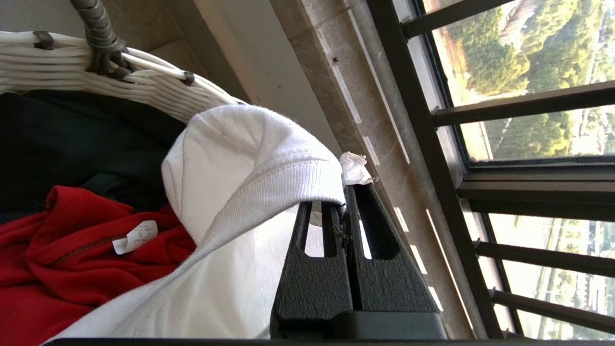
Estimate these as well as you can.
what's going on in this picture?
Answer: a black gripper is at a piece of white clothing over a woven basket holding red and dark clothes, next to a window with dark bars and greenery outside.
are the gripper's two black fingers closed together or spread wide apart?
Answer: closed together
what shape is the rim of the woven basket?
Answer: the part of the rim in view is curved, like an arc.
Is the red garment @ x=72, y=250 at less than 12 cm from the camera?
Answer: No.
